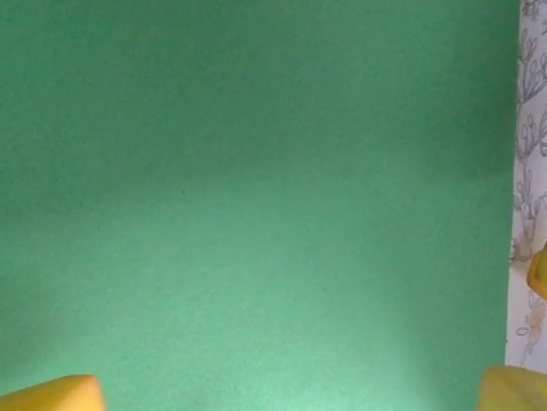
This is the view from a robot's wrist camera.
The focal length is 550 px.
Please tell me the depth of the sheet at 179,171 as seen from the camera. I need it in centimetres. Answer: 11.4 centimetres
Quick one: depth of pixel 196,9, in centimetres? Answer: 10.8 centimetres
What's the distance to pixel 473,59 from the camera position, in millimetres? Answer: 168 millimetres
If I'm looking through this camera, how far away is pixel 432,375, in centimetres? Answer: 19.5 centimetres
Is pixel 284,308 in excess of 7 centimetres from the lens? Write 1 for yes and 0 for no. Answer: 1
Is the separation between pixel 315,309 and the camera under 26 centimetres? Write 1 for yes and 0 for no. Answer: 1
